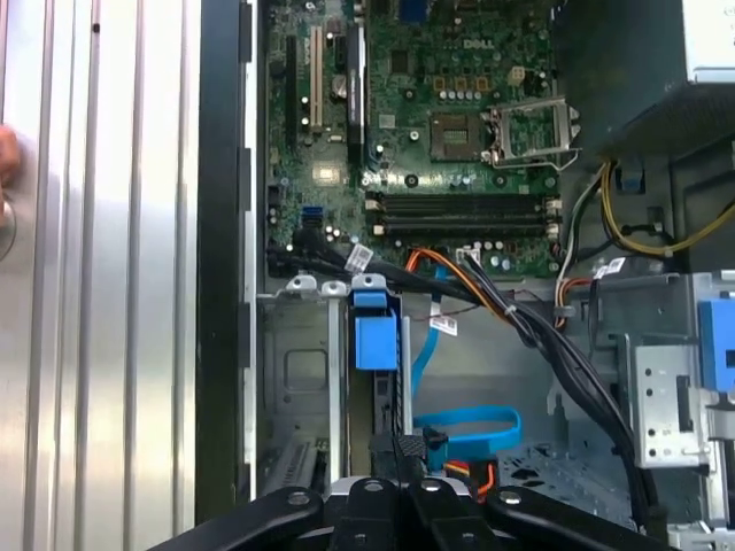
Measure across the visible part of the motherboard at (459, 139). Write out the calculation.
Real size ≈ 24.2 cm
Endpoints: (269, 139), (565, 139)
Size in pixels = 565 - 269 = 296 px
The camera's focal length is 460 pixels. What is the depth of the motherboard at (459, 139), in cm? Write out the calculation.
Depth = focal length × real size / size in pixels = 460 × 24.2 / 296 = 37.6 cm
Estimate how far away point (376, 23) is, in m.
0.391
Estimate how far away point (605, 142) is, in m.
0.334
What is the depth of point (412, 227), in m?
0.359
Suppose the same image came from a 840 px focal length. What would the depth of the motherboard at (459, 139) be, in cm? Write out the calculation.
Depth = focal length × real size / size in pixels = 840 × 24.2 / 296 = 68.7 cm
